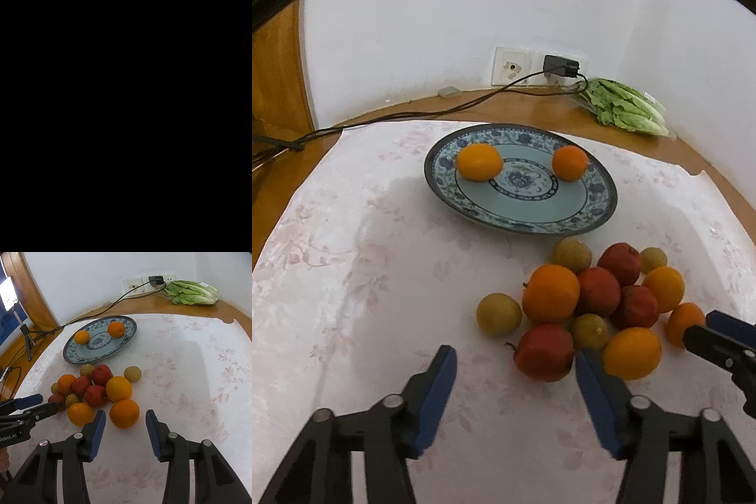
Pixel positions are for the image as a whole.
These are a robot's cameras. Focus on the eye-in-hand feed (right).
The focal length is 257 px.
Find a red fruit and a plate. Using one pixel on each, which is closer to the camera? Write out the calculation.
Red fruit: at (545, 352), depth ~ 12.0 cm
Plate: at (520, 217), depth ~ 19.4 cm
Depths: 12.0 < 19.4
Answer: red fruit
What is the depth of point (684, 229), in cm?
24.3
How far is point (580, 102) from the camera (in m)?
0.373
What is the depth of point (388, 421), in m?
0.063
